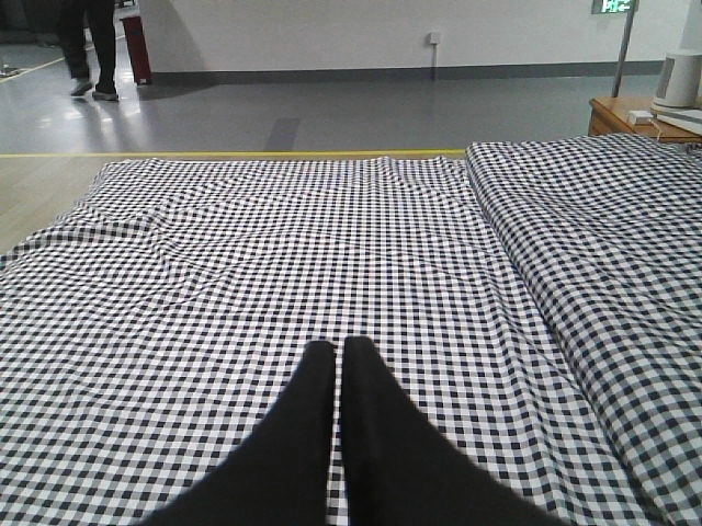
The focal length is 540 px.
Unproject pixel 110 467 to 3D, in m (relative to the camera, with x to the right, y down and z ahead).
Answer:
(-0.267, 0.265, 0.638)

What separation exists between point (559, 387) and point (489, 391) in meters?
0.090

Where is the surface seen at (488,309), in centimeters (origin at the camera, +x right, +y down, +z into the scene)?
(24.1, 11.2, 87.9)

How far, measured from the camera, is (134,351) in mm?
820

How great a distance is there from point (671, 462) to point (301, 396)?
59.7 centimetres

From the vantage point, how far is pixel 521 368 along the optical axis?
0.744m

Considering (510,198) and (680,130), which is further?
(680,130)

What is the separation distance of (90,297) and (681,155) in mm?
1252

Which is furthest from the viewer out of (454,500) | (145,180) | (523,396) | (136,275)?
(145,180)

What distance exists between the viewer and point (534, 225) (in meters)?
0.996

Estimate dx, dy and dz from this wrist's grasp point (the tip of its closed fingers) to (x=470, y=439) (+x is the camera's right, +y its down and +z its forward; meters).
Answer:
(0.156, 0.209, 0.533)

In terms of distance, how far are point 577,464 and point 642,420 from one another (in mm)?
86

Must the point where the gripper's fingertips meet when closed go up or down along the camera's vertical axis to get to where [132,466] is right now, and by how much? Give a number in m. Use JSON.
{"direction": "down", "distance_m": 0.233}

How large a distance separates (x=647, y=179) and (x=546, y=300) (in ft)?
1.547

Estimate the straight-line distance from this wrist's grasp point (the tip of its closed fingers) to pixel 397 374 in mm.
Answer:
664

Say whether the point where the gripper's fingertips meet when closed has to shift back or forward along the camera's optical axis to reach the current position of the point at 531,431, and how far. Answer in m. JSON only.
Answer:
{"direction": "forward", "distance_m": 0.529}

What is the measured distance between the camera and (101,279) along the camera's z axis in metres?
1.005

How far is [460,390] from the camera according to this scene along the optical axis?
725 mm

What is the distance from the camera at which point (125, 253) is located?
1085 millimetres

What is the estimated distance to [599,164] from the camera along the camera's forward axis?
1.209 meters

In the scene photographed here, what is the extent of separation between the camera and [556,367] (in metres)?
0.745

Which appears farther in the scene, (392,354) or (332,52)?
(332,52)

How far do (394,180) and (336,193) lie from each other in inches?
6.39

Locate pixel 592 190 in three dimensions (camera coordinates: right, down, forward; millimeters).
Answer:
(522, -104, 1127)

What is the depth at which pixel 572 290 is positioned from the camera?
805mm

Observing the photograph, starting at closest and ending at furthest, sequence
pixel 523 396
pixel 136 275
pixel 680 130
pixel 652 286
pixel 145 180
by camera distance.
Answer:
pixel 523 396 → pixel 652 286 → pixel 136 275 → pixel 145 180 → pixel 680 130

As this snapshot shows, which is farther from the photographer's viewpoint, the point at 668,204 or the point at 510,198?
the point at 510,198
